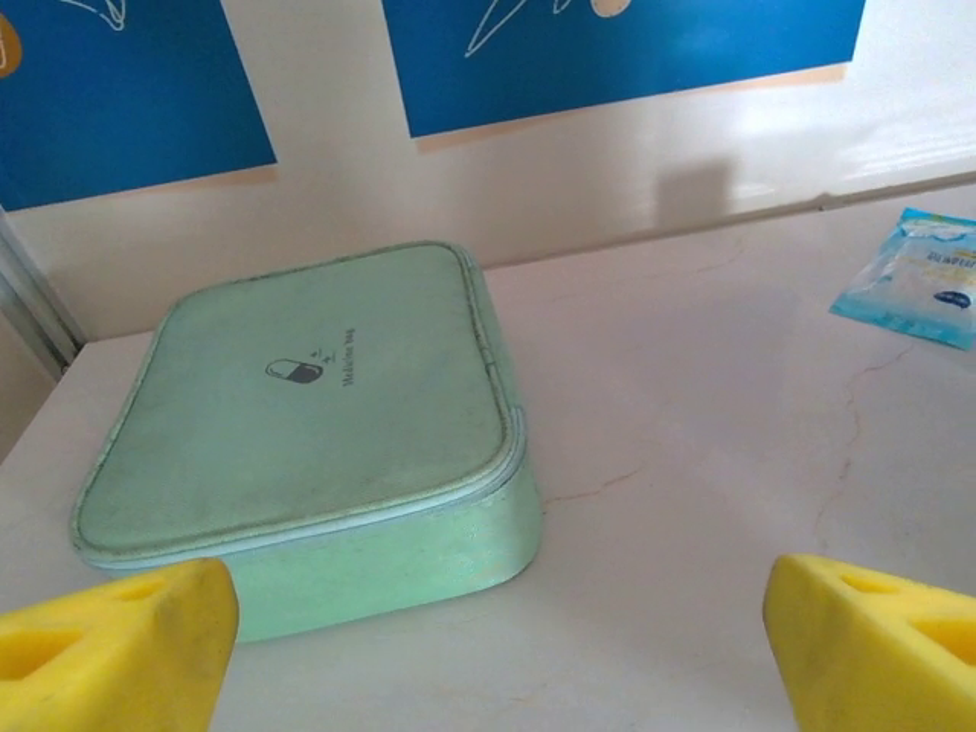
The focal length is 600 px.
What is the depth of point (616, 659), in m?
0.29
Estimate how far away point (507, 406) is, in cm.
31.0
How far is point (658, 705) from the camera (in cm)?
27.1
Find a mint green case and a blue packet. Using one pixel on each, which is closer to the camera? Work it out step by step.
Mint green case: at (305, 412), depth ≈ 32.9 cm
Blue packet: at (915, 282), depth ≈ 46.9 cm
Compare the depths: 32.9 < 46.9
Closer to the camera: mint green case
